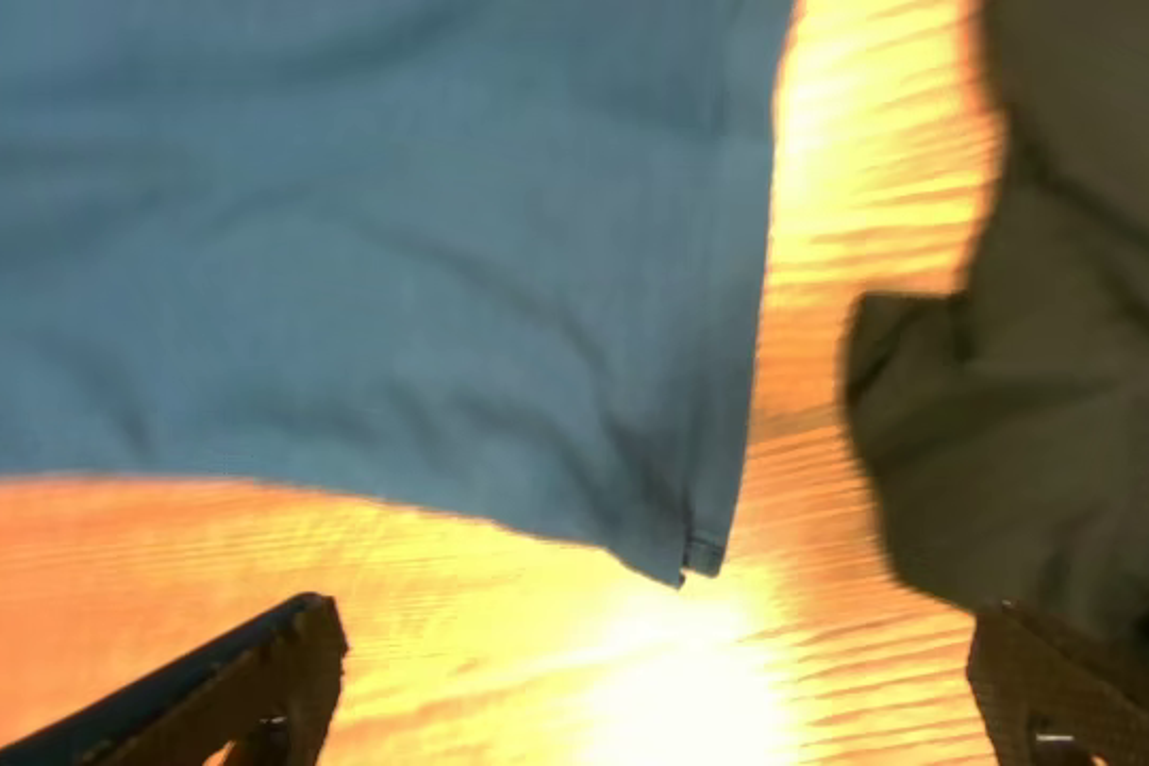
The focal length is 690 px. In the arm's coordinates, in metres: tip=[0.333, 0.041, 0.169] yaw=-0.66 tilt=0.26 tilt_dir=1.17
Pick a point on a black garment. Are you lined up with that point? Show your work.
Black garment: pixel (1094, 403)
Spot straight below the gripper: (689, 390)
Error right in the image ≈ 0.140 m
Error up in the image ≈ 0.002 m
Image right, in the arm's axes = (cos(yaw), sin(yaw)) = (cos(-0.66), sin(-0.66)) = (0.790, -0.613)
Image up, in the arm's axes = (-sin(yaw), cos(yaw)) = (0.613, 0.790)
Move = error right × image right + error up × image up = 0.140 × (0.790, -0.613) + 0.002 × (0.613, 0.790) = (0.112, -0.084) m
New position = tip + move = (0.333, 0.041) + (0.112, -0.084) = (0.445, -0.043) m
Length of the move = √(0.112² + (-0.084)²) = 0.140 m
Lined up (within 0.02 m)? 0.140 ≥ 0.02, so no
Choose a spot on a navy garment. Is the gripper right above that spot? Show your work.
Navy garment: pixel (375, 222)
Spot straight below the gripper: (689, 390)
Error right in the image ≈ -0.123 m
Error up in the image ≈ 0.064 m
Image right, in the arm's axes = (cos(yaw), sin(yaw)) = (cos(-0.66), sin(-0.66)) = (0.790, -0.613)
Image up, in the arm's axes = (-sin(yaw), cos(yaw)) = (0.613, 0.790)
Move = error right × image right + error up × image up = -0.123 × (0.790, -0.613) + 0.064 × (0.613, 0.790) = (-0.058, 0.126) m
New position = tip + move = (0.333, 0.041) + (-0.058, 0.126) = (0.275, 0.167) m
Length of the move = √((-0.058)² + 0.126²) = 0.139 m
Lined up (within 0.02 m)? 0.139 ≥ 0.02, so no
